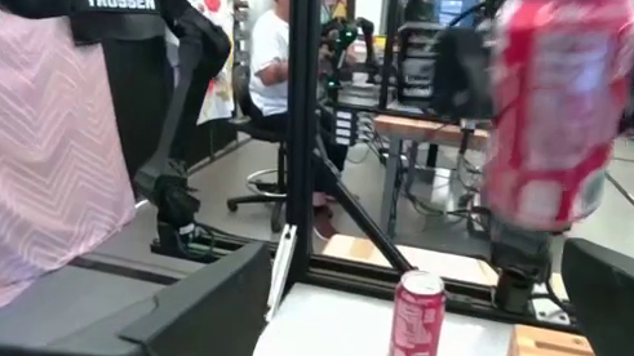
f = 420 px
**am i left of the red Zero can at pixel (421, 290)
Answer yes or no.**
yes

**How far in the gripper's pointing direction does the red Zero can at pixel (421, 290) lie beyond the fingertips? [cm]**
34.7

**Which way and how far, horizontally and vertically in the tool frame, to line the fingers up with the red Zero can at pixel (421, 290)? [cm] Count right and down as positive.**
4.4, 23.3

